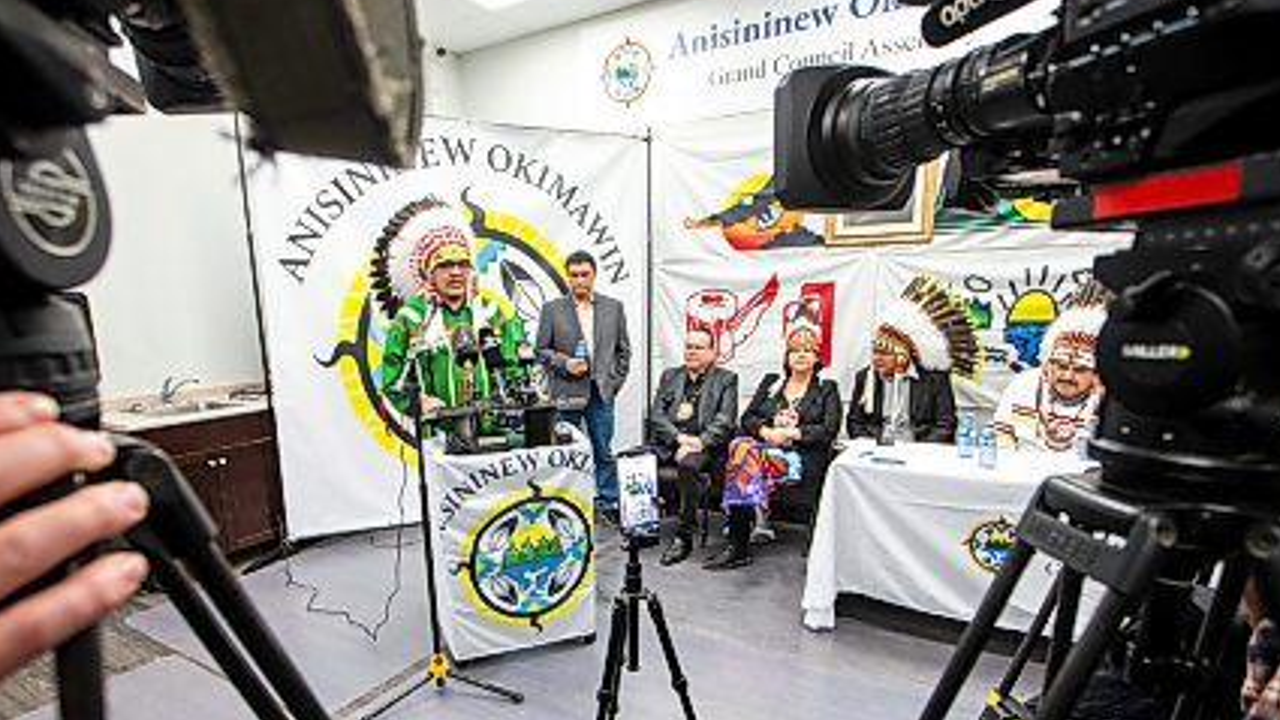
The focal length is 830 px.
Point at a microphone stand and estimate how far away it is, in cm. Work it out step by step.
Location: (429, 558)
Edges: (414, 350), (441, 688)
Span in the image = sqrt((441 - 414)**2 + (688 - 350)**2) = 339 px
True span ~ 132.4 cm
Depth = focal length * true span / span in the image = 830 * 132.4 / 339 = 324.2 cm
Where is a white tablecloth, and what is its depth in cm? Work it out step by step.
Location: (926, 531)
Edges: (814, 546), (1085, 465)
Span in the image = sqrt((1085 - 814)**2 + (546 - 465)**2) = 283 px
True span ~ 122.4 cm
Depth = focal length * true span / span in the image = 830 * 122.4 / 283 = 359.0 cm
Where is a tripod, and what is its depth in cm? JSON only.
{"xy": [609, 715], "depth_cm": 192.7}
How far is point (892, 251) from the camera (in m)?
5.012
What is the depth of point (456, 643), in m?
3.353
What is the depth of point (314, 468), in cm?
487.4
